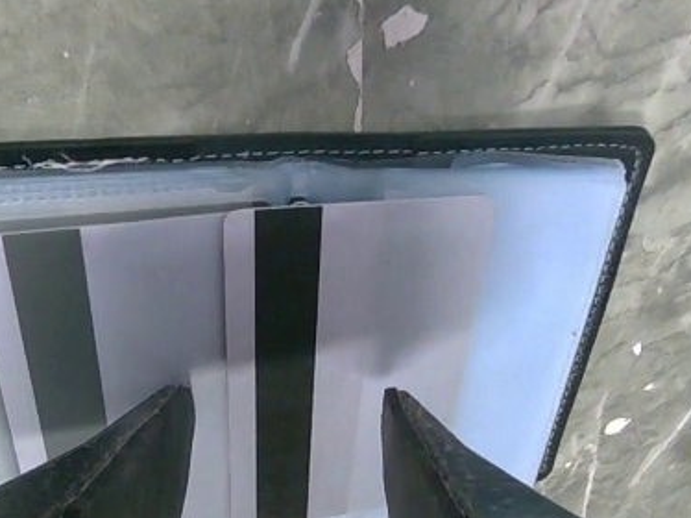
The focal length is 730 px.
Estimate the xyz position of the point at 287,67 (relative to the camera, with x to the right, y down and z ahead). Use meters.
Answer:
(-0.011, -0.035, 0.136)

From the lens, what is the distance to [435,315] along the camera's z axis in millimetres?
156

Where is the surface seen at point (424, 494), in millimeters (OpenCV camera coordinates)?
(10, 30, 92)

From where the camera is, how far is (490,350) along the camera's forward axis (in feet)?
0.554

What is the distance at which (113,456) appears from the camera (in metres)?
0.099

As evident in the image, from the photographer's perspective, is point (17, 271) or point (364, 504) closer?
point (17, 271)

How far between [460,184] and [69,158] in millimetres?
74

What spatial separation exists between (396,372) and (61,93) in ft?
0.291

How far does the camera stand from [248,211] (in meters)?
0.133

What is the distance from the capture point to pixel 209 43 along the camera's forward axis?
129 mm

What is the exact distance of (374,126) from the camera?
147 mm

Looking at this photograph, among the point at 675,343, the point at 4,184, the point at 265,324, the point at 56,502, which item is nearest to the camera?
the point at 56,502

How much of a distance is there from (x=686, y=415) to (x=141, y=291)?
177mm

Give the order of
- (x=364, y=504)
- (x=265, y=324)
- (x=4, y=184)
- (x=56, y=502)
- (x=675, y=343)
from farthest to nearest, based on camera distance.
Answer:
(x=675, y=343)
(x=364, y=504)
(x=265, y=324)
(x=4, y=184)
(x=56, y=502)

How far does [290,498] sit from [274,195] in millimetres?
78

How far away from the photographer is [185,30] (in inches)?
4.98

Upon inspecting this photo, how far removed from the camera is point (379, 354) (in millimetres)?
157

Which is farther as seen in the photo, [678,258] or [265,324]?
[678,258]

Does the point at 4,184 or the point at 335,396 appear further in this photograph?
the point at 335,396

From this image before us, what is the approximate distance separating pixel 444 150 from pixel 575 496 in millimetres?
138

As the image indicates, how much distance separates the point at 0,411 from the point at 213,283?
5.2cm

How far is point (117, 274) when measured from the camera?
0.134 metres

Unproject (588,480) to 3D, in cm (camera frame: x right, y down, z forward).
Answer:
(7.7, 7.0, 22.7)
